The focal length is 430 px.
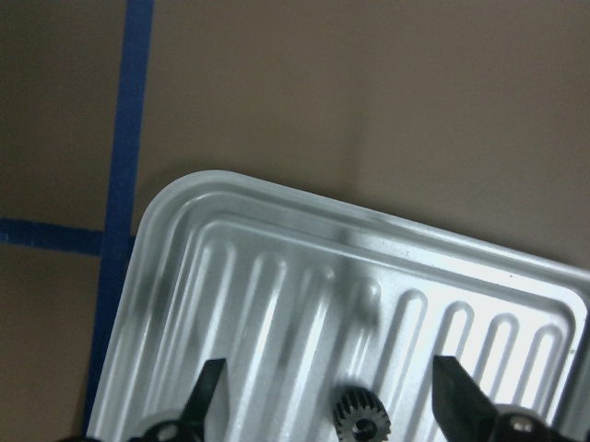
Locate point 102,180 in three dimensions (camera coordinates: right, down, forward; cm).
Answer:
(-7.6, -1.6, 16.7)

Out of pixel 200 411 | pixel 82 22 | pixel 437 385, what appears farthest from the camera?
pixel 82 22

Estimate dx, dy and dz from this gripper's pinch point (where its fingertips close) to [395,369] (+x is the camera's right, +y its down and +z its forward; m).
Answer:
(0.029, 0.005, 0.020)

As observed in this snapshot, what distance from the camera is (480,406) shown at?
0.372 feet

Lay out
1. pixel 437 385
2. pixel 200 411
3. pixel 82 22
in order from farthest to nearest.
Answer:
pixel 82 22
pixel 437 385
pixel 200 411

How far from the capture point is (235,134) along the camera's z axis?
6.64 inches

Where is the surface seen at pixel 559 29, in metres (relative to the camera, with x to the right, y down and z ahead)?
(0.107, -0.078, 0.174)

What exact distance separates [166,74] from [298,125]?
5.4 cm

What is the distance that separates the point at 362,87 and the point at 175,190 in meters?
0.083

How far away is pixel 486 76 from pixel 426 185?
50 mm

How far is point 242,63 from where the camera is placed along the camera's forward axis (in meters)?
0.166

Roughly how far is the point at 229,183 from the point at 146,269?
0.046 meters

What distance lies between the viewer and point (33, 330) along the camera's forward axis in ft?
0.559

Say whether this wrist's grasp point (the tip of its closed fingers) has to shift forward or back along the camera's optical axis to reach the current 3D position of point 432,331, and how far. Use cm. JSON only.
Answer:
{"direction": "forward", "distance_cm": 2.0}

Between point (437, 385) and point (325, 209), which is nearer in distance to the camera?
point (437, 385)

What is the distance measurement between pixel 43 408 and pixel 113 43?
0.148 metres

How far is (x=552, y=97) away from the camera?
0.579 feet

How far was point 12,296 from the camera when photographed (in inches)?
6.64

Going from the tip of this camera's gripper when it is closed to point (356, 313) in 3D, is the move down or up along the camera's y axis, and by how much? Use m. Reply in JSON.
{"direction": "up", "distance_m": 0.019}

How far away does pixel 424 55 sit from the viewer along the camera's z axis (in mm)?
171

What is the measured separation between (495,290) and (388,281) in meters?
0.046

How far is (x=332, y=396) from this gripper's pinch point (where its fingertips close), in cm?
2.5

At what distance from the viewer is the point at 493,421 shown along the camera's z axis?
106 mm

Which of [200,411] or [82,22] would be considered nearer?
[200,411]

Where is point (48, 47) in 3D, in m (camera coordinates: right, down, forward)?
(-0.094, -0.066, 0.161)

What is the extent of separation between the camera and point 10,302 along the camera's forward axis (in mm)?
169
